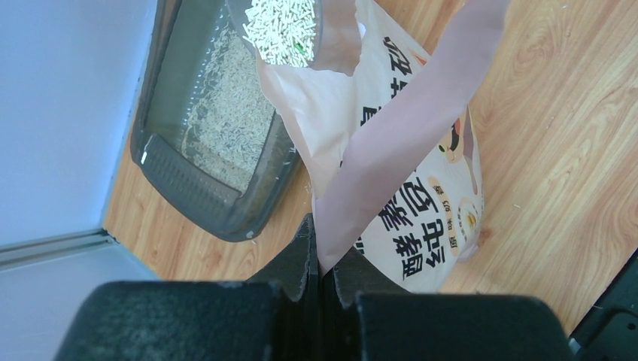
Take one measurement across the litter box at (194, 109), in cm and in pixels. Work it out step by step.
True size ~ 31.4 cm
Endpoints: (155, 20), (251, 238)
Size in pixels = sqrt((251 - 155)**2 + (238 - 20)**2) = 238 px
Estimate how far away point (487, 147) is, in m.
0.35
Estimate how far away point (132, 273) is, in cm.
62.2
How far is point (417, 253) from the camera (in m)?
0.19
